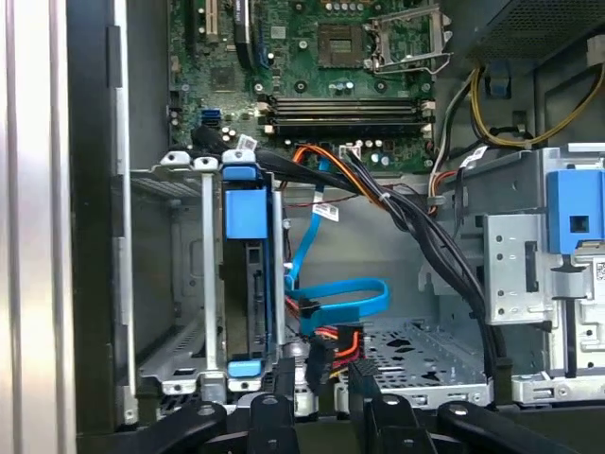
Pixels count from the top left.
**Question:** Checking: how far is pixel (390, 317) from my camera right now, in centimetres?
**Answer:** ~36.7 cm

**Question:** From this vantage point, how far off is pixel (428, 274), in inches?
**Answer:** ~12.2 in

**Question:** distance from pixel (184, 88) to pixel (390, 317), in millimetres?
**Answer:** ~290 mm

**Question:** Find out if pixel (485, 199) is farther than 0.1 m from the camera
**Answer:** yes

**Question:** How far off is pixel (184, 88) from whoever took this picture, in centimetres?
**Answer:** ~33.8 cm

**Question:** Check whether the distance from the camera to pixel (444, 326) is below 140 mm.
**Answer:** no

